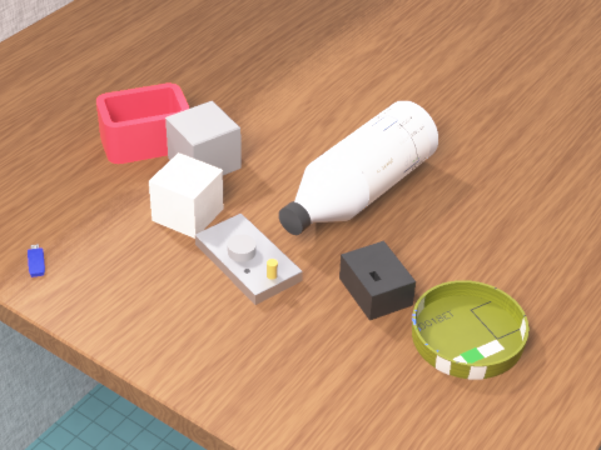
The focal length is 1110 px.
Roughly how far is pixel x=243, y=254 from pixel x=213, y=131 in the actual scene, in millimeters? 152
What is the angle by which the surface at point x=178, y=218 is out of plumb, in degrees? 0
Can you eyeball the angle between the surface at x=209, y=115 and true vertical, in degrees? 90
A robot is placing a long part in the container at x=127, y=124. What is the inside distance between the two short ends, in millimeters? 73
